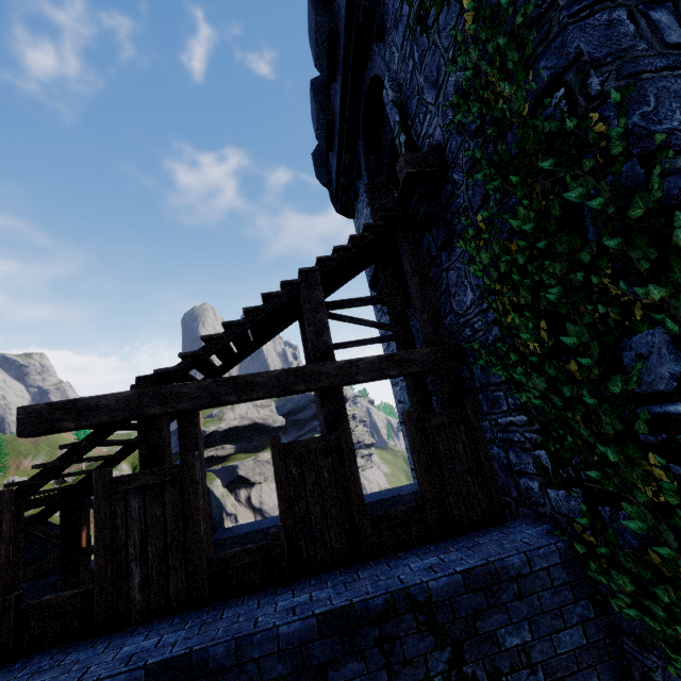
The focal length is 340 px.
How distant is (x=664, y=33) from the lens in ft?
9.38

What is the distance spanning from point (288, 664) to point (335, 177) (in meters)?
12.8

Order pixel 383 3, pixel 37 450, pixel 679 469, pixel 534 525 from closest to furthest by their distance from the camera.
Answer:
pixel 679 469
pixel 534 525
pixel 383 3
pixel 37 450

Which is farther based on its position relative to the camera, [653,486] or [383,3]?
[383,3]

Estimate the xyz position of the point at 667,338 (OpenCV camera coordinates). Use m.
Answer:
(2.44, -0.01, 2.54)

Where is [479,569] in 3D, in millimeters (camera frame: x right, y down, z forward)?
(1447, 2390, 3549)

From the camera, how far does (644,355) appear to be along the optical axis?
8.92ft

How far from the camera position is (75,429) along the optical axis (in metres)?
4.36

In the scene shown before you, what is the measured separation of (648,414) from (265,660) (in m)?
3.91

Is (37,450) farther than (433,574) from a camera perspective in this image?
Yes

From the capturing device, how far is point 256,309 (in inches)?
214

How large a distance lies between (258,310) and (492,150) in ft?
12.8

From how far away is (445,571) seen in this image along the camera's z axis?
358 cm

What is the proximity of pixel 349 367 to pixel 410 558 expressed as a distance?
2.61 metres

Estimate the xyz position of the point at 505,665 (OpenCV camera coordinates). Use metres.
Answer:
(1.62, 3.18, 3.33)

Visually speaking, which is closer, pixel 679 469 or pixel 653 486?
pixel 679 469

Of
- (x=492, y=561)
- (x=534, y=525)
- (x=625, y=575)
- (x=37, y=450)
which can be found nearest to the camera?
(x=625, y=575)

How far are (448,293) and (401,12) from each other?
499cm

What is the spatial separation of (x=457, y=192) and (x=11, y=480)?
291ft

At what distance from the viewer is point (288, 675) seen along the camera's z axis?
121 inches

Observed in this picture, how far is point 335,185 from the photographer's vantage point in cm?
1278

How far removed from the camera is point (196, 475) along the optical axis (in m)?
4.21

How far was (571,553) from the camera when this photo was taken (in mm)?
3709
